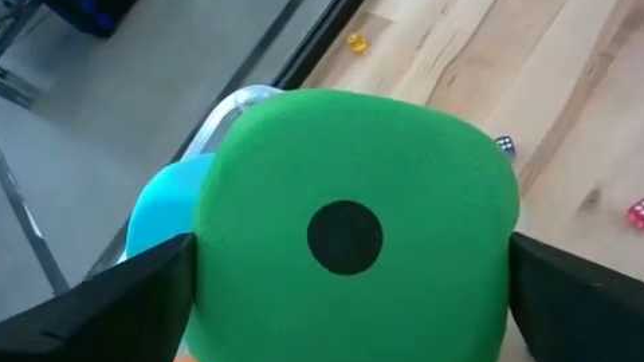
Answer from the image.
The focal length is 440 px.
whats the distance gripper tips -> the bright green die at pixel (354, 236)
~1.3 cm
